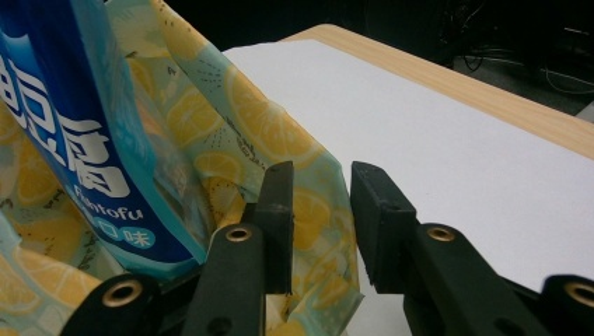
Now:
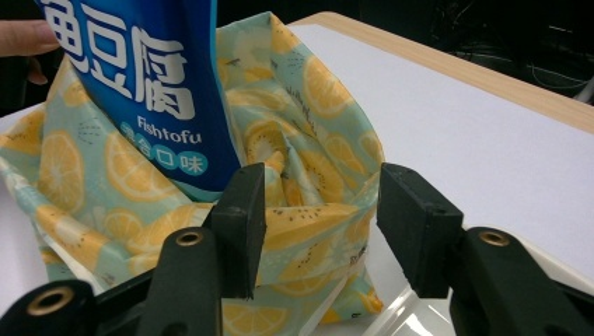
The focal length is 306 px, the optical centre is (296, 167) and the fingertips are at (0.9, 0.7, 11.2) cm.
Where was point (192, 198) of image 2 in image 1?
[146, 267]
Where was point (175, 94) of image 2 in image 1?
[101, 173]
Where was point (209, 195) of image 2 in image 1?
[165, 266]
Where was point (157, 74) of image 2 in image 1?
[77, 153]
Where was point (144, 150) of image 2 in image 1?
[89, 217]
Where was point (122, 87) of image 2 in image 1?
[55, 152]
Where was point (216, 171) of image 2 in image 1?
[167, 244]
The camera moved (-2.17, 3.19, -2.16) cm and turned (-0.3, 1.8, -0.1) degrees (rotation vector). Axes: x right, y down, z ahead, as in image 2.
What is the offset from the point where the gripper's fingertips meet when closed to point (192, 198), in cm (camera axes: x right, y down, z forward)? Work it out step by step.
In image 1: (146, 267)
Lens distortion: small
With the camera's turn undone = (146, 267) rotated by (0.3, -1.8, 0.1) degrees = (134, 267)
Parallax in y = 267 - 198 = 69 px
Pixels from centre = 267 - 167 = 100 px
Depth = (focal length * move down - pixels from centre * move ahead) / parallax = (306 * 3.19 - 100 * (-2.16)) / 69 = (976.14 - (-216)) / 69 = 1192.14 / 69 = 17.3 cm
Right of the camera = (x - centre x) * depth / focal length = (192 - 296) * 17.3 / 306 = -5.9 cm
Down from the camera = (y - centre y) * depth / focal length = (198 - 167) * 17.3 / 306 = 1.8 cm
Offset = (right, down, depth) - fingertips = (-5.9, 1.8, 17.3) - (0.9, 0.7, 11.2) = (-6.8, 1.1, 6.1) cm
Would closing now pinch that exact spot? no
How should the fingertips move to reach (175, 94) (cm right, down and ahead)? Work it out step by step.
In image 1: (101, 173)
Lens distortion: small
With the camera's turn undone = (101, 173) rotated by (0.3, -1.8, 0.1) degrees = (87, 171)
Parallax in x = 87 - 175 = -88 px
Pixels from centre = 87 - 296 = -209 px
Depth = (focal length * move right - pixels from centre * move ahead) / parallax = (306 * (-2.17) - (-209) * (-2.16)) / (-88) = (-664.02 - 451.44) / (-88) = -1115.46 / (-88) = 12.7 cm
Right of the camera = (x - centre x) * depth / focal length = (175 - 296) * 12.7 / 306 = -5.0 cm
Down from the camera = (y - centre y) * depth / focal length = (94 - 167) * 12.7 / 306 = -3.0 cm
Offset = (right, down, depth) - fingertips = (-5.0, -3.0, 12.7) - (0.9, 0.7, 11.2) = (-5.9, -3.7, 1.5) cm
Would closing now pinch that exact spot? no
